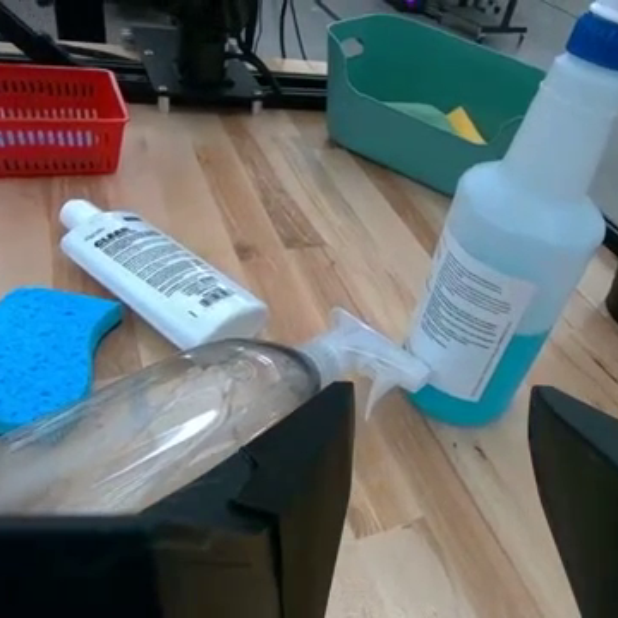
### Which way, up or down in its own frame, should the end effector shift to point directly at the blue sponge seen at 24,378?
Down

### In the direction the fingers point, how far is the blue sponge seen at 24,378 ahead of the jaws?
18.1 cm

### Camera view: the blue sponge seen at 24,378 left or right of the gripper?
Left

